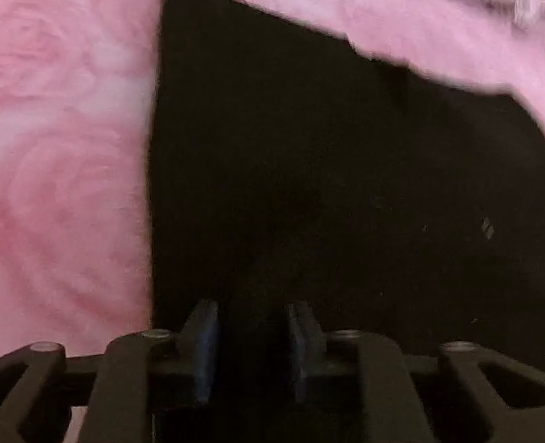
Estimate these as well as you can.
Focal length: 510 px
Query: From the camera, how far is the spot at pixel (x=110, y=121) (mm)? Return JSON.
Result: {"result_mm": 252}
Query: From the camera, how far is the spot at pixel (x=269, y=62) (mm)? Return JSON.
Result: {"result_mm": 342}
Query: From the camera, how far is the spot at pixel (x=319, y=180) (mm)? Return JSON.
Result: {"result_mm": 271}
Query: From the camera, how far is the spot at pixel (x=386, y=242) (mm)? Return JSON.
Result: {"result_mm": 255}
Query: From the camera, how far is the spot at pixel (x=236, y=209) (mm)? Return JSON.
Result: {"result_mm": 234}
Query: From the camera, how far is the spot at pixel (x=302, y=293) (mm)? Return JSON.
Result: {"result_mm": 208}
